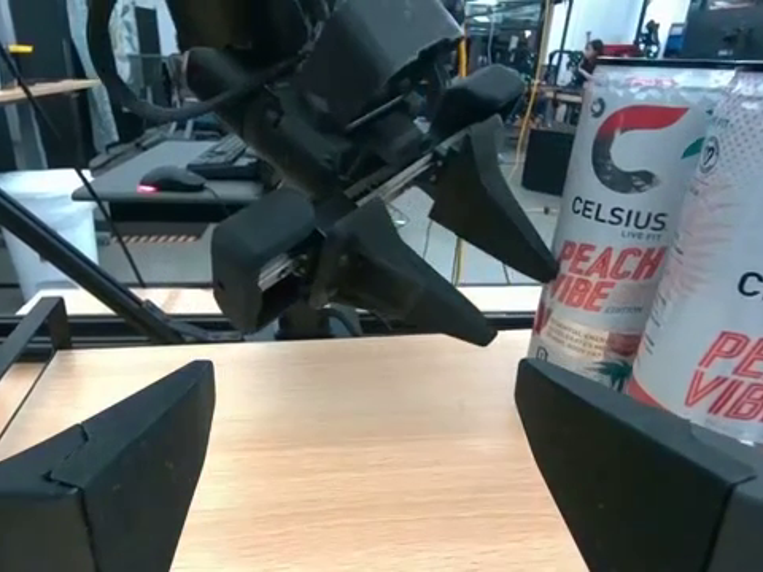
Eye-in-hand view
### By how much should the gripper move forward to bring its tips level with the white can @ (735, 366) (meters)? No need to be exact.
~0.03 m.

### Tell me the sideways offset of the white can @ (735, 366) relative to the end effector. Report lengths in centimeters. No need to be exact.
11 cm to the right.

